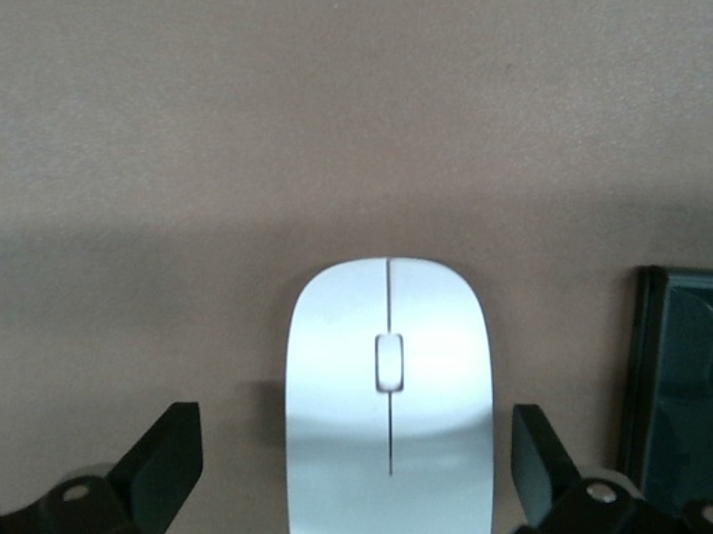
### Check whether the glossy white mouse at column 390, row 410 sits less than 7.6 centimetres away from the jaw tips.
Yes.

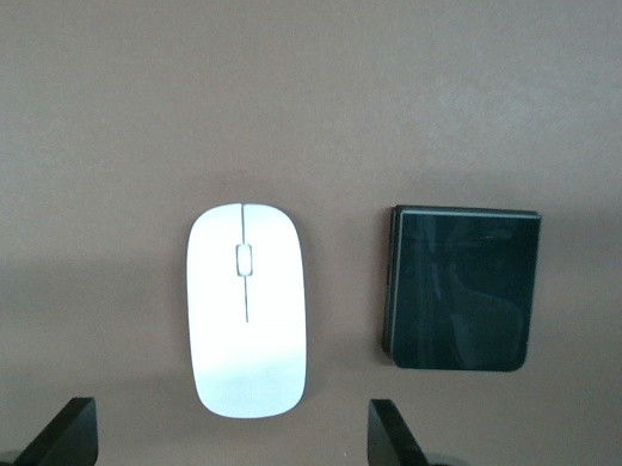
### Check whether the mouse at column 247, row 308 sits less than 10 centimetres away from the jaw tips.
Yes.

